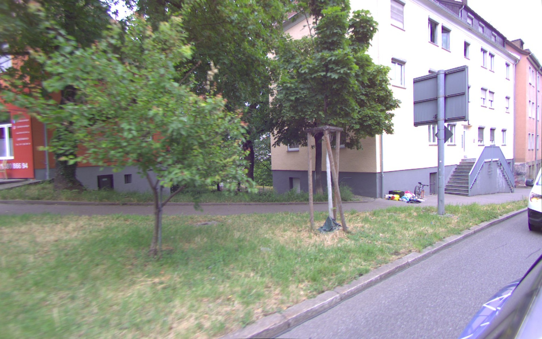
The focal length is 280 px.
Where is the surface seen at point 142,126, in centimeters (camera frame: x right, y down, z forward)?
(-146, -45, 328)

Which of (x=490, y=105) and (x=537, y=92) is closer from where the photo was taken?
(x=490, y=105)

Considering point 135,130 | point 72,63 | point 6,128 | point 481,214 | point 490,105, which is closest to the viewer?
point 72,63

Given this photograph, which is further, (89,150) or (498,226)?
(498,226)

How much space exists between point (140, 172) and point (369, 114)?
7968 millimetres

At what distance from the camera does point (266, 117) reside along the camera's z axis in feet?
41.3

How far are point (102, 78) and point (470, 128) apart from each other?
22986 millimetres

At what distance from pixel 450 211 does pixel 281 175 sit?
1046cm

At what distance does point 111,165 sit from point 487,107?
83.2ft

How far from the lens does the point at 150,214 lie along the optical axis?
7398 mm

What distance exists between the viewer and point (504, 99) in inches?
912

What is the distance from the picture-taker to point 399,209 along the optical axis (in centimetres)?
888

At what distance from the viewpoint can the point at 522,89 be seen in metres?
25.0

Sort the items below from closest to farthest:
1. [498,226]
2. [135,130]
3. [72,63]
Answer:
[72,63] → [135,130] → [498,226]

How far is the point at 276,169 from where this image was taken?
1861 cm

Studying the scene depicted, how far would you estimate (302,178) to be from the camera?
1660 cm

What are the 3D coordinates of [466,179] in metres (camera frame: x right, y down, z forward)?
(11.82, 0.78, 16.65)

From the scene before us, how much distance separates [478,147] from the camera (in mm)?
19662

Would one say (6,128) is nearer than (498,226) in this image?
No

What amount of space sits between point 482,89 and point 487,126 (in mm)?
2680

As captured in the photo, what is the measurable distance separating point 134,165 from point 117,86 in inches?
35.9

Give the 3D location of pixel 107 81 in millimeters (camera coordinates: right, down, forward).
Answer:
(-1740, -889, 3053)

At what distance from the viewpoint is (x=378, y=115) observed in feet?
30.3
